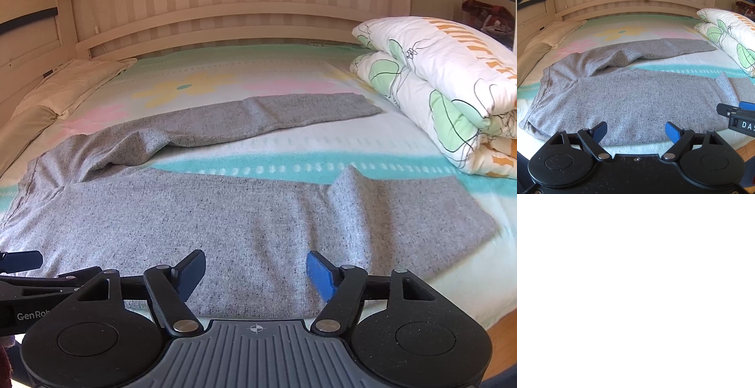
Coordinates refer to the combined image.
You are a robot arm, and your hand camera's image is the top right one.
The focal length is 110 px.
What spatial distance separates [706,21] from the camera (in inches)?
20.48

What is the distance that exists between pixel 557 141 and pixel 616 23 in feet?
3.41

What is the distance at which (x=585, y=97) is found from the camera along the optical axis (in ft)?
0.78

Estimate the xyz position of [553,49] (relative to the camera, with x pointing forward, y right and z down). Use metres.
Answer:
(0.589, -0.603, -0.340)

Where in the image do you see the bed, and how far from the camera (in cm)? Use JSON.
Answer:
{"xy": [665, 65], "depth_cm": 31.3}

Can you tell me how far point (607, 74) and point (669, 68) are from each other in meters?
0.17

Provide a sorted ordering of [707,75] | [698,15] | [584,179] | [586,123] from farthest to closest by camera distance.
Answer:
[698,15] > [707,75] > [586,123] > [584,179]

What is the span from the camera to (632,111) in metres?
0.21

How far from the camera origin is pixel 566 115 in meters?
0.20

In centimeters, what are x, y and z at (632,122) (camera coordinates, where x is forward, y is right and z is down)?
(19.2, -0.9, 4.2)

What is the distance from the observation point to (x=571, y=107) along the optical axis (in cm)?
21.6

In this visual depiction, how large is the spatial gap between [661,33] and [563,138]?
0.74 meters

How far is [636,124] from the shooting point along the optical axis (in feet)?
0.62

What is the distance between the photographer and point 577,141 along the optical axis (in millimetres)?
87

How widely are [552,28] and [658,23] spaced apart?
3.560ft

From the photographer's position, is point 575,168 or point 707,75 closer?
point 575,168

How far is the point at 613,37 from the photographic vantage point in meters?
0.58

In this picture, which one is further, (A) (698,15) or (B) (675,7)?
(B) (675,7)
